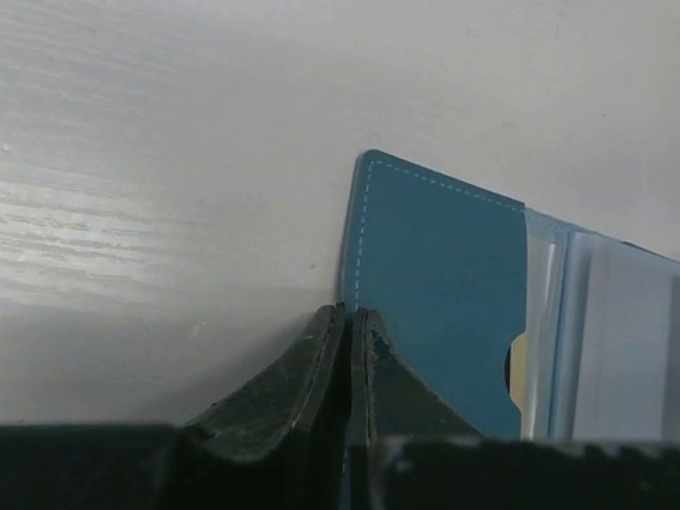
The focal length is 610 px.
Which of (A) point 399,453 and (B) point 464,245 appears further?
(B) point 464,245

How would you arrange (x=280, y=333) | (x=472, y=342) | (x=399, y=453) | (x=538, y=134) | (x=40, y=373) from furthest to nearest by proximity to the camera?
(x=538, y=134) > (x=472, y=342) > (x=280, y=333) > (x=40, y=373) > (x=399, y=453)

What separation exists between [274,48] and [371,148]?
3.7 cm

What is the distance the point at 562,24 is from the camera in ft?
0.681

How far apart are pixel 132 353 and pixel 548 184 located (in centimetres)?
13.6

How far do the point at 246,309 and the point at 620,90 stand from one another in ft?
0.527

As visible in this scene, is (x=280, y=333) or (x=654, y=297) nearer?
(x=280, y=333)

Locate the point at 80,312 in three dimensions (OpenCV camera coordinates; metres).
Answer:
(-0.055, 0.012, 0.133)

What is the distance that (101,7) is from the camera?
14.1 cm

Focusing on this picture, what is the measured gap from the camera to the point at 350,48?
169 mm

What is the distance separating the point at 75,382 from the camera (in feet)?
0.430

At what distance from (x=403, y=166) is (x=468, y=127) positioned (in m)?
0.029

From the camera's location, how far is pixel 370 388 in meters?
0.092

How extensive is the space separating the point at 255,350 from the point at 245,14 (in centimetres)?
8.5

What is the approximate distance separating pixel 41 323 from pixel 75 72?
0.182ft

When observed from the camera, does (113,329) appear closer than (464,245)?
Yes

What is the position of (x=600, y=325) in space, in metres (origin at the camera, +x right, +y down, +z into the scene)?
(0.085, 0.023, 0.194)

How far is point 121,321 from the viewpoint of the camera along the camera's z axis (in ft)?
0.447

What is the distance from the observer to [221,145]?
5.91 inches

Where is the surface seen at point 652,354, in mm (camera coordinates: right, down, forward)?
(106, 34, 200)

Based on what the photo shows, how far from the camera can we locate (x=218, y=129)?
0.150 metres

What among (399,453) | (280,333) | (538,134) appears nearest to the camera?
(399,453)

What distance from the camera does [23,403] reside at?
0.415 feet
